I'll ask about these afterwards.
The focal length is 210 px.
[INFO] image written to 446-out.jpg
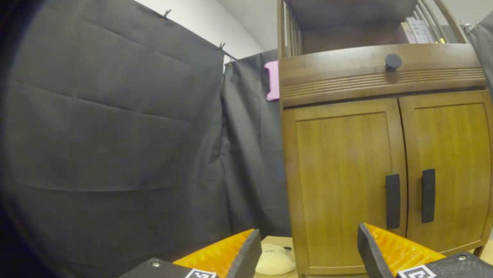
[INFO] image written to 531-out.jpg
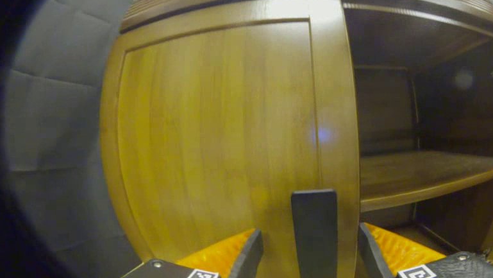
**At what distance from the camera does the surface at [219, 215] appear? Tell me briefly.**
The surface at [219, 215] sits 12.0 cm from the camera.

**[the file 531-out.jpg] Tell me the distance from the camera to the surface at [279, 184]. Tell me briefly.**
The surface at [279, 184] sits 11.0 cm from the camera.

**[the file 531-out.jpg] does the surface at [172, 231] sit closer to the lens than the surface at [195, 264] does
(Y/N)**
N

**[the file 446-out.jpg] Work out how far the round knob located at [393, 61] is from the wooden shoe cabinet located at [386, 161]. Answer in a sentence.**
The round knob located at [393, 61] and the wooden shoe cabinet located at [386, 161] sit about 22.4 cm from each other.

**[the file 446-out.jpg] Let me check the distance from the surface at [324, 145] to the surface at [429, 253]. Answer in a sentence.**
The segment joining the surface at [324, 145] and the surface at [429, 253] has a length of 31.5 cm.

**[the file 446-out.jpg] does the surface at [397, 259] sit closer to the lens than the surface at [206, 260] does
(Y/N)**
Y

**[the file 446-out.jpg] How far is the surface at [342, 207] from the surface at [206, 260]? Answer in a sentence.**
The estimated distance from the surface at [206, 260] to the surface at [342, 207] is 32.9 cm.

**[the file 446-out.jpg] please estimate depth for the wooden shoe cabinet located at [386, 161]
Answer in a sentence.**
The wooden shoe cabinet located at [386, 161] appears at a camera distance of 31.4 cm.

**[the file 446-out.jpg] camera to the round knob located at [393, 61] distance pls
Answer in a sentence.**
The camera sees the round knob located at [393, 61] at a depth of 29.1 cm.

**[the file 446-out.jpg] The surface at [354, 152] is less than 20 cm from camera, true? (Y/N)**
N

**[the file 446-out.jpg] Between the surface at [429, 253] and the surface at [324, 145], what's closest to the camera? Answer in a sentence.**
The nearer to the camera, of the surface at [429, 253] and the surface at [324, 145], is the surface at [429, 253].

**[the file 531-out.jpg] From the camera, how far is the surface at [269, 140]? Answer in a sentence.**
The surface at [269, 140] appears at a camera distance of 11.0 cm.

